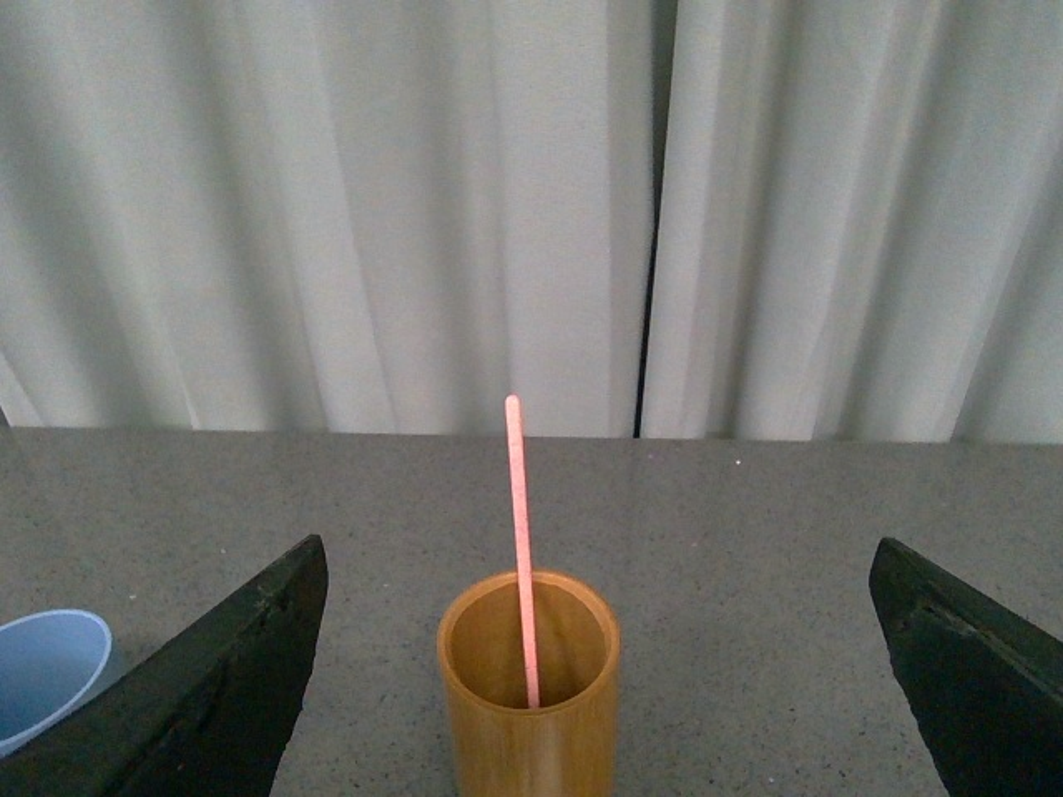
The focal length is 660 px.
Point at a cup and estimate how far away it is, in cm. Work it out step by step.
Position in the image: (515, 751)
Opposite edges: (444, 683), (617, 683)
Apparent size = 617 - 444 = 173 px
Actual size: about 7.1 cm
Depth = focal length * actual size / apparent size = 660 * 7.1 / 173 = 27.1 cm
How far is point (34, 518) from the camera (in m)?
0.57
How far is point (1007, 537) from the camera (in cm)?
52.7
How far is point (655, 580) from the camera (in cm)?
49.2
